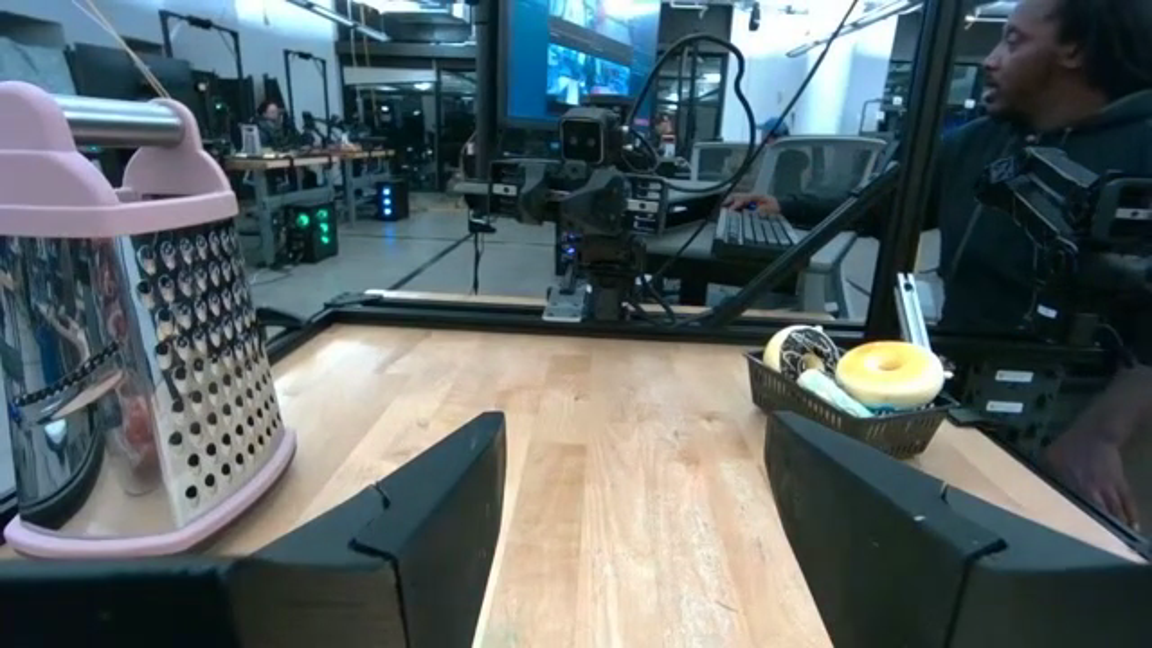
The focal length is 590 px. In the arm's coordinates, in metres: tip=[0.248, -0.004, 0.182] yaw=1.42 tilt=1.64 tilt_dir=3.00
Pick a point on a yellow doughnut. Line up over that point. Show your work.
Yellow doughnut: pixel (890, 375)
Spot straight below the gripper: below the picture
Gap right in the picture ≈ 0.248 m
Gap up in the picture ≈ 0.354 m
Picture right, in the arm's axes = (cos(yaw), sin(yaw)) = (cos(1.42), sin(1.42)) = (0.150, 0.989)
Picture up, in the arm's axes = (-sin(yaw), cos(yaw)) = (-0.989, 0.150)
Move = gap right * picture right + gap up * picture up = 0.248 * (0.150, 0.989) + 0.354 * (-0.989, 0.150) = (-0.313, 0.298) m
New position = tip + move = (0.248, -0.004) + (-0.313, 0.298) = (-0.065, 0.294) m
Distance to move = sqrt((-0.313)^2 + 0.298^2) = 0.432 m
Lined up to begin with (within 0.02 m)? 0.432 >= 0.02, so no
